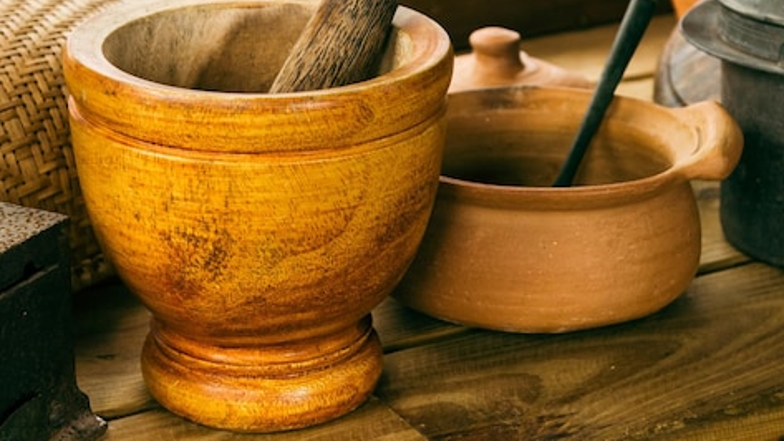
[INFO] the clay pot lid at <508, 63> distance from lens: 1.29 meters
